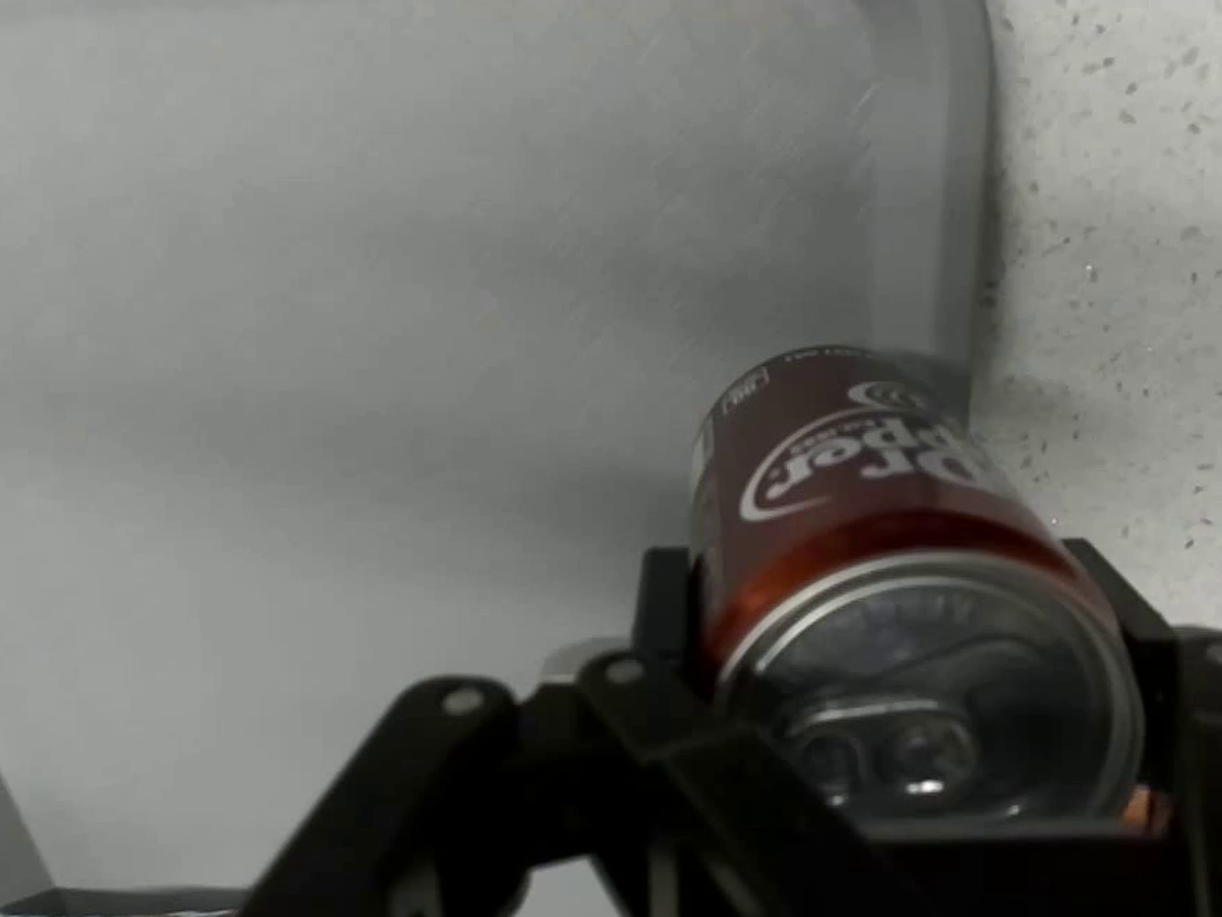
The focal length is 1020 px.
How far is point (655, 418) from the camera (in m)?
0.255
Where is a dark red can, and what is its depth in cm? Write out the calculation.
Position in the image: (909, 624)
Edges: (701, 588), (1086, 577)
Span in pixels = sqrt((1086 - 701)**2 + (588 - 577)**2) = 385 px
Actual span ~ 5.1 cm
Distance = focal length * actual span / span in pixels = 1020 * 5.1 / 385 = 13.5 cm
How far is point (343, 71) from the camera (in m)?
0.220
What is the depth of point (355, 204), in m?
0.233
